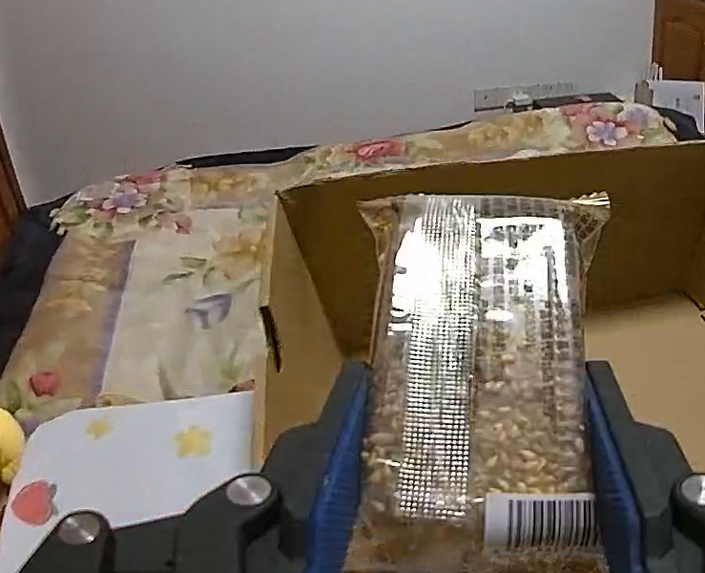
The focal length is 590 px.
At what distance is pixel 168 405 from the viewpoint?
1.220 ft

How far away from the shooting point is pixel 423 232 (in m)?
0.128

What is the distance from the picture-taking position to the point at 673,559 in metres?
0.061

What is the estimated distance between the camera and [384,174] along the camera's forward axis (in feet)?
1.074

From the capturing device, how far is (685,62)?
177.2cm

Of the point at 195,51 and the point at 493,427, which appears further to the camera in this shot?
the point at 195,51

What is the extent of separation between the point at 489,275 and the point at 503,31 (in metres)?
2.056

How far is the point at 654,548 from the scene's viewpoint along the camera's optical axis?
6.3 cm

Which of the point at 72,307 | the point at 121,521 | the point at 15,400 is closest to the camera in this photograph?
the point at 121,521

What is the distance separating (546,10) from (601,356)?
6.231 feet

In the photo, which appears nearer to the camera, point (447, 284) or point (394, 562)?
point (394, 562)

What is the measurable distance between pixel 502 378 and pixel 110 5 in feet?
6.656

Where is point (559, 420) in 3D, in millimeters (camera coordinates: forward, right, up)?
(98, 36, -25)

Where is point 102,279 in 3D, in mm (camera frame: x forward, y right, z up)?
(929, -425, 3)

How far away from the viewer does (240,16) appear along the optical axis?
1776 millimetres

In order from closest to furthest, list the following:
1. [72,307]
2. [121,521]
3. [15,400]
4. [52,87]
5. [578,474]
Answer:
[578,474] → [121,521] → [15,400] → [72,307] → [52,87]

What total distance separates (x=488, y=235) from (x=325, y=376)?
20.3 centimetres

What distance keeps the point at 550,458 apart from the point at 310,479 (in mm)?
41

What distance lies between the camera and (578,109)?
4.238 feet

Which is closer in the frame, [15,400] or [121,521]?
[121,521]

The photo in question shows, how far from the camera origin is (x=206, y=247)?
105.3cm

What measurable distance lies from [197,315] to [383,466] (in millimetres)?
825

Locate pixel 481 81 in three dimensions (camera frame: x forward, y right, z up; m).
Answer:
(2.001, 0.453, 0.743)
